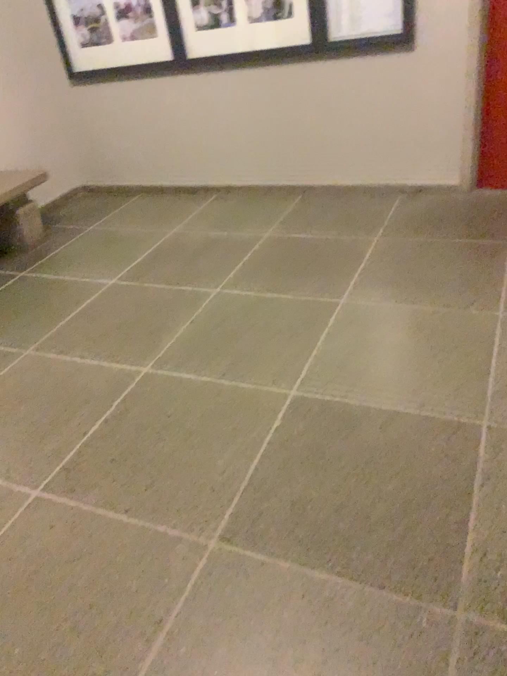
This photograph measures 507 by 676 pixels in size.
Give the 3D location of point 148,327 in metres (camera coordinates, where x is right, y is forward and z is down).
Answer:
(-0.50, 2.70, -0.02)

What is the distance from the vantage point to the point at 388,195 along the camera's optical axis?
3.59 metres

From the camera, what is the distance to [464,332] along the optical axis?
90.0 inches

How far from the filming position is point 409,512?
1615mm

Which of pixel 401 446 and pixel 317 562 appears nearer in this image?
pixel 317 562

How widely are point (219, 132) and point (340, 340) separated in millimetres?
2182

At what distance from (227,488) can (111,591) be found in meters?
0.45

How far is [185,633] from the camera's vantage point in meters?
1.41

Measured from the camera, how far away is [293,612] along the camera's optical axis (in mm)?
1415

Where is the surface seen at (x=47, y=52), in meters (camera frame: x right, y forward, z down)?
(-1.52, 4.16, -2.07)

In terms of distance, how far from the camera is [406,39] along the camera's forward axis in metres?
3.14

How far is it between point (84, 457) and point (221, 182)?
2642mm

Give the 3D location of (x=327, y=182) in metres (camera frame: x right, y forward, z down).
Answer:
(0.51, 3.81, -1.01)

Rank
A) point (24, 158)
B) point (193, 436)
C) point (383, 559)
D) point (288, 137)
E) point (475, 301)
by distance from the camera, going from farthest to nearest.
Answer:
point (24, 158), point (288, 137), point (475, 301), point (193, 436), point (383, 559)

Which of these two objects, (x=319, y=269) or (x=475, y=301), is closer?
(x=475, y=301)

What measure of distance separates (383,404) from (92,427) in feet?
3.59

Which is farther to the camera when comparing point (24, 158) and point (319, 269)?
point (24, 158)

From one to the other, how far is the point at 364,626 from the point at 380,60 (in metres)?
3.01

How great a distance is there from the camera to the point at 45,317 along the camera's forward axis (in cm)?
296

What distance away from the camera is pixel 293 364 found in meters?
2.30

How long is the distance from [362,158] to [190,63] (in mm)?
1316

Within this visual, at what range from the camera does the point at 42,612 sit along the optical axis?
1521mm

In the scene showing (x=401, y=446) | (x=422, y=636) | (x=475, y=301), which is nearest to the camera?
(x=422, y=636)
